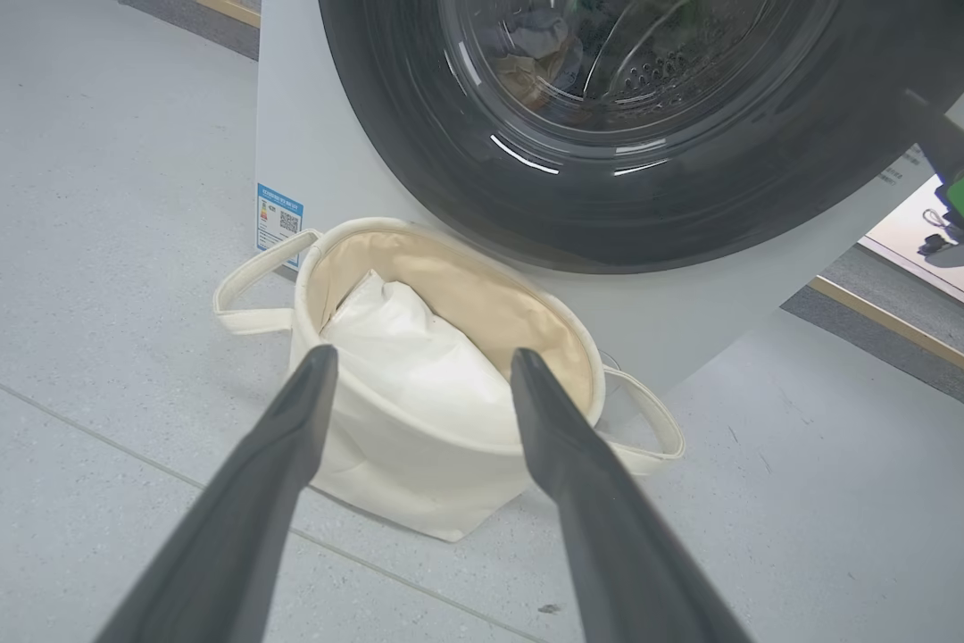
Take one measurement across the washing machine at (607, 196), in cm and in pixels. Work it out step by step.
Physical size ≈ 67.0 cm
Edges: (258, 196), (906, 196)
Size in pixels = 906 − 258 = 648 px
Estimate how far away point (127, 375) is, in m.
0.509
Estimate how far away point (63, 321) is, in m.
0.530
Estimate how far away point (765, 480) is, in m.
0.693
